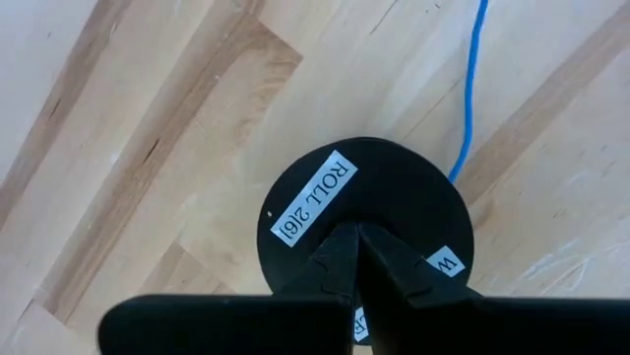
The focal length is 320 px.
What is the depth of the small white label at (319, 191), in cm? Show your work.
True size ≈ 3.7 cm
Opposite edges: (280, 239), (346, 159)
Size in the image = sqrt((346 - 280)^2 + (239 - 159)^2) = 104 px
Distance = focal length * true size / size in the image = 320 * 3.7 / 104 = 11.4 cm
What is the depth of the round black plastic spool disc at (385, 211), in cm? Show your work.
True size ≈ 7.2 cm
Opposite edges: (259, 217), (465, 208)
Size in the image = sqrt((465 - 259)^2 + (217 - 208)^2) = 206 px
Distance = focal length * true size / size in the image = 320 * 7.2 / 206 = 11.2 cm
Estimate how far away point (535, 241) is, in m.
0.121
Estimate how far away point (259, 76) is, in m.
0.126
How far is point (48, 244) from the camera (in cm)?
14.7
